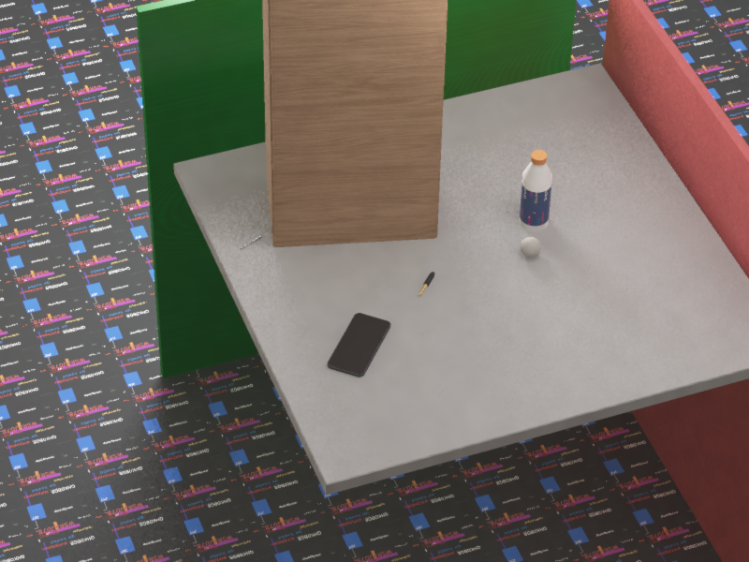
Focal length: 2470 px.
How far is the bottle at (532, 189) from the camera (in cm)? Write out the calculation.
Physical span ≈ 5.6 cm
Endpoints: (522, 189), (551, 191)
Span in the image = √((551 − 522)² + (191 − 189)²) = 29 px
Depth = focal length × physical span ÷ span in the image = 2470 × 5.6 ÷ 29 = 477.0 cm
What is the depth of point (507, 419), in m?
4.44
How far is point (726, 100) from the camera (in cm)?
629.0
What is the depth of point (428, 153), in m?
4.62
